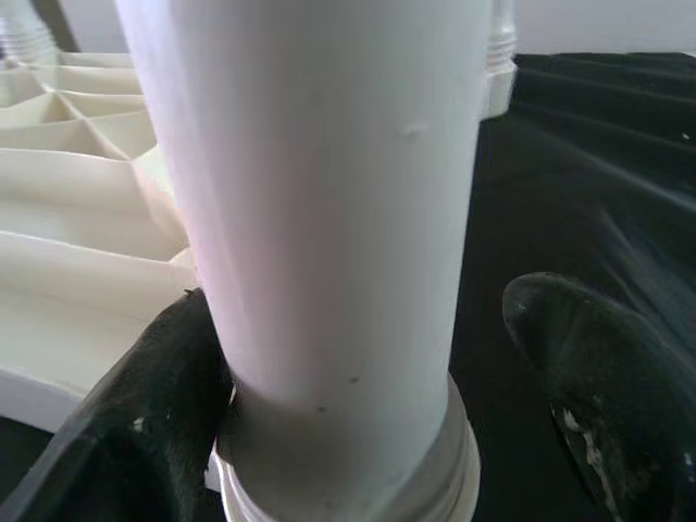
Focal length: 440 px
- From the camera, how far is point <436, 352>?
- That's 65mm.
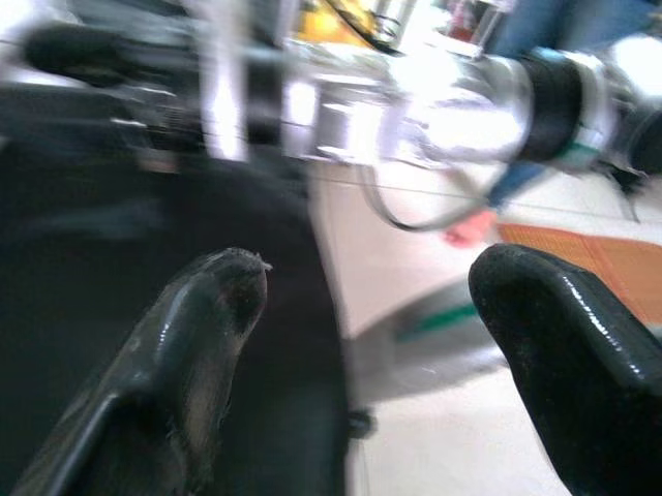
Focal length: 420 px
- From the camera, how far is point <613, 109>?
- That's 210mm.
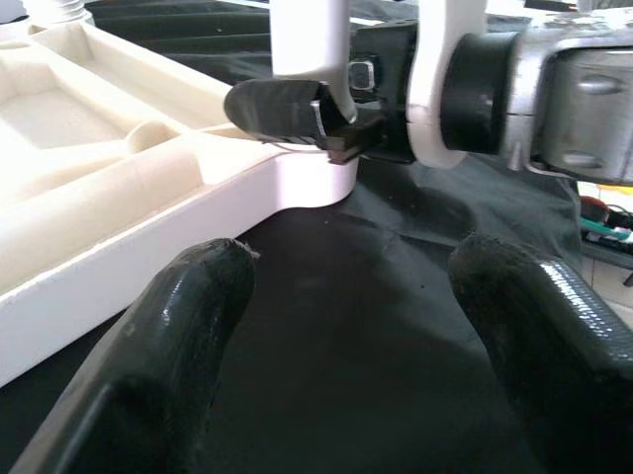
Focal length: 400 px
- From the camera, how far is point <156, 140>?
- That's 208mm.
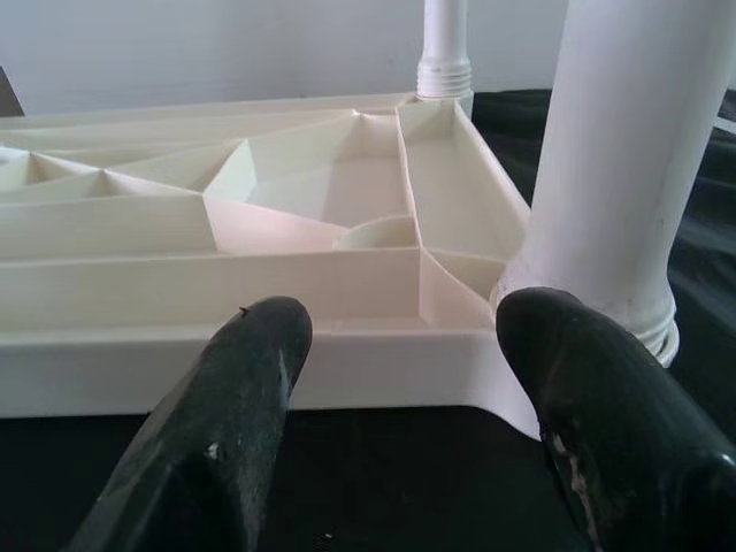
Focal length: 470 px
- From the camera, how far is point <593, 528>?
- That's 65mm.
